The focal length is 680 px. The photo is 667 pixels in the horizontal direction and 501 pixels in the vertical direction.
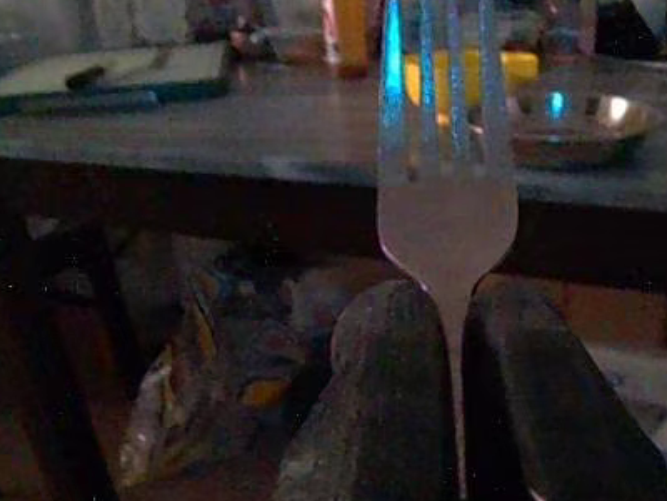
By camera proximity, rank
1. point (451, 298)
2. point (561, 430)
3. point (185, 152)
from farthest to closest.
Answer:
point (185, 152)
point (451, 298)
point (561, 430)

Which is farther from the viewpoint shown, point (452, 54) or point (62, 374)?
point (62, 374)

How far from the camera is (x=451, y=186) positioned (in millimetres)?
112

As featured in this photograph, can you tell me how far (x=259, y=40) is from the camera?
1.01 m

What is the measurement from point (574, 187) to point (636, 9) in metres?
0.58

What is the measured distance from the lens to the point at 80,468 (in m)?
0.97

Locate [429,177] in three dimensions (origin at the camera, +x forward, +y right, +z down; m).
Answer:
(0.113, 0.016, -0.012)

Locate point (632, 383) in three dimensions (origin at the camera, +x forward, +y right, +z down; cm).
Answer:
(91.1, 42.5, 18.8)

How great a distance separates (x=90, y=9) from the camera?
52.77 inches

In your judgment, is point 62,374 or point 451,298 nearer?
point 451,298

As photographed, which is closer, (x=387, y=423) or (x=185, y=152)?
(x=387, y=423)

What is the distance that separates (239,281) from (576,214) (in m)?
0.81

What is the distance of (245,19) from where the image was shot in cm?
109.7

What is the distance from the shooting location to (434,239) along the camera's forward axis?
0.10m

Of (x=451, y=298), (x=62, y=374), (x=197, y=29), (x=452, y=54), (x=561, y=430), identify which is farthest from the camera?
(x=197, y=29)

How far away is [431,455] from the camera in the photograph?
0.196ft

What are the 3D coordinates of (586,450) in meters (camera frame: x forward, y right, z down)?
(0.059, 0.023, 0.018)

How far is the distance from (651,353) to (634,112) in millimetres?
523

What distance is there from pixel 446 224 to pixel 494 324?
0.03m

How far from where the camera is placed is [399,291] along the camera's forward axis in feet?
0.29

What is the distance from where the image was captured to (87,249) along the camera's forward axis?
4.069ft

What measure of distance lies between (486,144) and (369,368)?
0.06m

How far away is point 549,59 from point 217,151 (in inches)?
20.34
